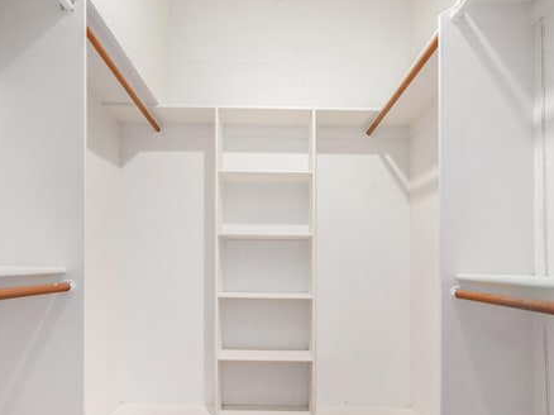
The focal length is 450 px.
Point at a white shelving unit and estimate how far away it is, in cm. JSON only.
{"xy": [264, 266], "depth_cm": 306.2}
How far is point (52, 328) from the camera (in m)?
1.876
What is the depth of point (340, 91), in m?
3.083
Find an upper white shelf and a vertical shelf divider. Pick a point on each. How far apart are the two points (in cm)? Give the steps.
Upper white shelf: at (266, 296), depth ≈ 275.8 cm
Vertical shelf divider: at (313, 265), depth ≈ 273.8 cm
Offset in the image plane ≈ 34.4 cm
Depth offset = 275.8 − 273.8 = 2.0 cm
Distance = √(offset in the image plane² + depth offset²) = √(34.4² + 2.0²) = 34.5 cm
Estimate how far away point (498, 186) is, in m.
1.952
